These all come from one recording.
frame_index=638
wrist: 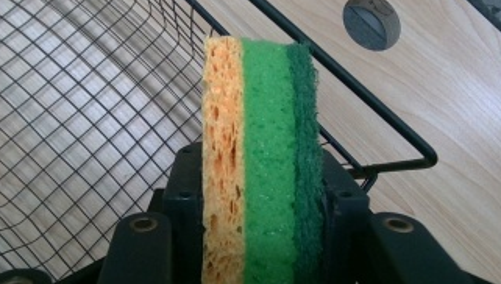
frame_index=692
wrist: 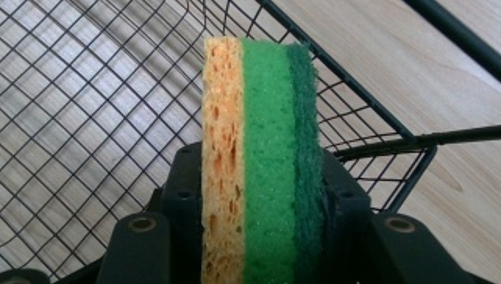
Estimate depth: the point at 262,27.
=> 19.6 cm
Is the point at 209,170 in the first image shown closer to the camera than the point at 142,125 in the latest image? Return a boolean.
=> True
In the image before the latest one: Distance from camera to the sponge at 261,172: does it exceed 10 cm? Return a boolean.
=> False
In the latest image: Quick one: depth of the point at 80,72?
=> 17.0 cm
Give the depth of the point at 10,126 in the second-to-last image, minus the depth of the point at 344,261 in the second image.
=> 11.4 cm
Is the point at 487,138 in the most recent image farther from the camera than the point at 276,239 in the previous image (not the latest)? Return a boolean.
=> True
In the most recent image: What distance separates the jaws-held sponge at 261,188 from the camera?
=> 7.3 cm
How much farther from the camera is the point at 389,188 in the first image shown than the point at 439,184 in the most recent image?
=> 4.1 cm
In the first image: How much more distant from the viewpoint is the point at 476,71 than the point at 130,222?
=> 22.0 cm
